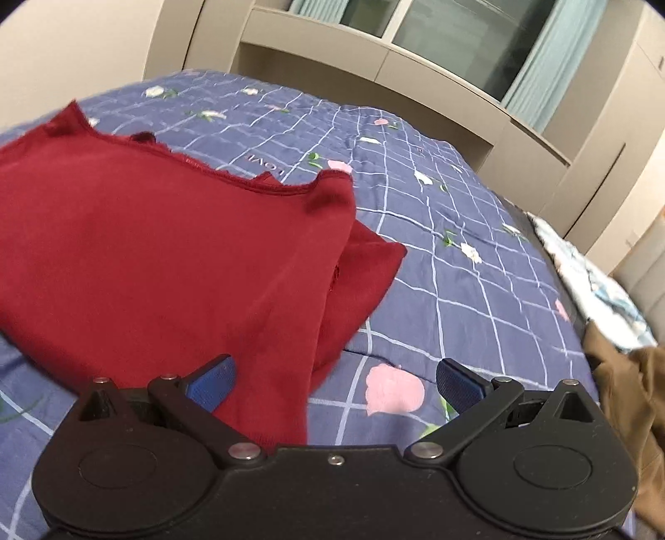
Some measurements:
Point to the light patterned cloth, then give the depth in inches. 599,286, 27.1 inches
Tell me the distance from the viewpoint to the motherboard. No motherboard visible
